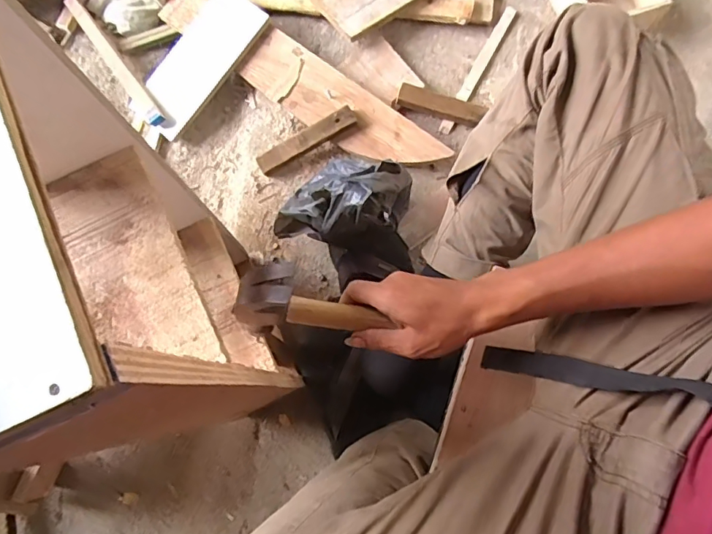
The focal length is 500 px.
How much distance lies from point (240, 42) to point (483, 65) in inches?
16.32

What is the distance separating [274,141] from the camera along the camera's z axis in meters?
0.833

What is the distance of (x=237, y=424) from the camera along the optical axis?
72.8 centimetres

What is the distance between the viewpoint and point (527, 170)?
563 millimetres

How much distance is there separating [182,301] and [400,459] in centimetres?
31.7

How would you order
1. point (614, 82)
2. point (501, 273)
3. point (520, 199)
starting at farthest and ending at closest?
point (520, 199)
point (614, 82)
point (501, 273)

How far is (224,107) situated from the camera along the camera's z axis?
85.9 cm

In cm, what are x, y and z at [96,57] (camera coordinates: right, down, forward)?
(-45.9, -37.1, 88.0)

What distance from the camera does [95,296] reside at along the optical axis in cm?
37.7

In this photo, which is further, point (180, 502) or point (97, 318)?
point (180, 502)

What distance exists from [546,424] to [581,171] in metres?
0.251

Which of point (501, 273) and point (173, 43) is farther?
point (173, 43)

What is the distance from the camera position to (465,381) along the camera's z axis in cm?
53.1

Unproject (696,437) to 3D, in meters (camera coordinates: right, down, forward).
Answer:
(0.232, 0.117, 0.343)

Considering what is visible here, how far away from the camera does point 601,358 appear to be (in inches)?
17.43

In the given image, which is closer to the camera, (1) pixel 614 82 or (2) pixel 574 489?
(2) pixel 574 489

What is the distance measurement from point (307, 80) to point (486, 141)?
36.5 cm

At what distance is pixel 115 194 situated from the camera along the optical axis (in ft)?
1.295

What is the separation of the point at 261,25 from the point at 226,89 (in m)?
0.119

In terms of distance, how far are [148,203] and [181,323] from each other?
0.101 meters

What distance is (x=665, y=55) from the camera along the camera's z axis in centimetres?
51.3

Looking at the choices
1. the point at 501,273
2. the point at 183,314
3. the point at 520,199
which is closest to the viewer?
the point at 183,314

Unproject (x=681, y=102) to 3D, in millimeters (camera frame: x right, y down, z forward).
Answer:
(316, -159, 494)
